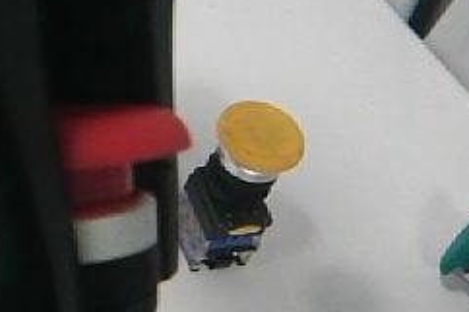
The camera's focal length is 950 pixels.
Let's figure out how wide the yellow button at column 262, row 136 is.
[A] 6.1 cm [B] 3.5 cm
B
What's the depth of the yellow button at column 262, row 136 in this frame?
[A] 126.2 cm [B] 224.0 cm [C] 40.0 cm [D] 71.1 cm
C
